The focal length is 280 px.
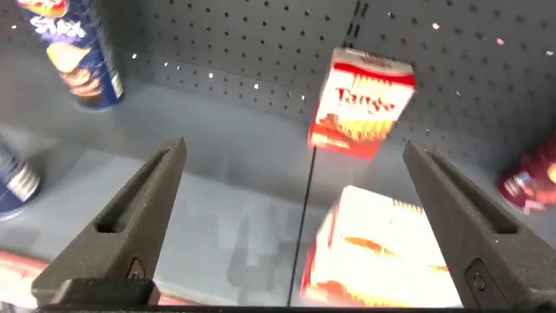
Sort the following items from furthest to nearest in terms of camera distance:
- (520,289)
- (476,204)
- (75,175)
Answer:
(75,175) → (476,204) → (520,289)

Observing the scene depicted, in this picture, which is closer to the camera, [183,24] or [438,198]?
[438,198]

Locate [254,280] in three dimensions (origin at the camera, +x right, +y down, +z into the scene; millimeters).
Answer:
(-25, 140, 320)

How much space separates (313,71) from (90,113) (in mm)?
348

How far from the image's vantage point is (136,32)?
40.3 centimetres

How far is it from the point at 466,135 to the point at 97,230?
1.663ft

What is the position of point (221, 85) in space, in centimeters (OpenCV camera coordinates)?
(-8.9, -11.0, 44.7)

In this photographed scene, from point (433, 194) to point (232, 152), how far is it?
1.165ft

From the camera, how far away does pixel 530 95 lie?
0.38 m

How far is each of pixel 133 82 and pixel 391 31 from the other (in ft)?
1.31

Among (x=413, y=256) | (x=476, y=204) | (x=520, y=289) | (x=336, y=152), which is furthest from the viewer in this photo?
(x=336, y=152)

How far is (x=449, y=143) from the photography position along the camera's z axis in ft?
1.51

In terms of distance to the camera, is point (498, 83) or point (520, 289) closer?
point (520, 289)

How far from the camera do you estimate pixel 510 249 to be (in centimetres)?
7.2

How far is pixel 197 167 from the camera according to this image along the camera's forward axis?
1.333 feet

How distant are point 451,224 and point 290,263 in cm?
27.2

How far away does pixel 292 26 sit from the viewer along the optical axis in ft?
1.18

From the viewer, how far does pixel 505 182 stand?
442 millimetres

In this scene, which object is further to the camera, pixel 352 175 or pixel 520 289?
pixel 352 175

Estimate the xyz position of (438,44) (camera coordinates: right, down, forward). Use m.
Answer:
(0.199, -0.137, 0.349)

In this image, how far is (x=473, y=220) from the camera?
82 millimetres

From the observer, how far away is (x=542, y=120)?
405 mm

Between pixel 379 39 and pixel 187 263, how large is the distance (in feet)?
1.17
